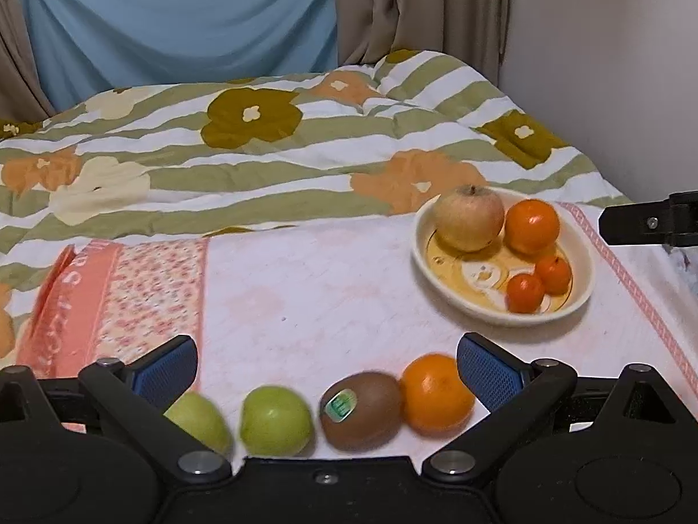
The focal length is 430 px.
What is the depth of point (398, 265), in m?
0.432
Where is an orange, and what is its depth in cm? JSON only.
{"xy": [437, 399], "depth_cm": 27.5}
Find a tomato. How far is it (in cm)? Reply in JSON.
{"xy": [523, 290], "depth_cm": 35.3}
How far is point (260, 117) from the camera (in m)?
1.006
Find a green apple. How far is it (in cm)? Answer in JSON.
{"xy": [277, 427], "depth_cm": 26.2}
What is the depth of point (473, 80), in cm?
112.7
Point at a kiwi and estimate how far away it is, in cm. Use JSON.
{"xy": [361, 409], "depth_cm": 27.1}
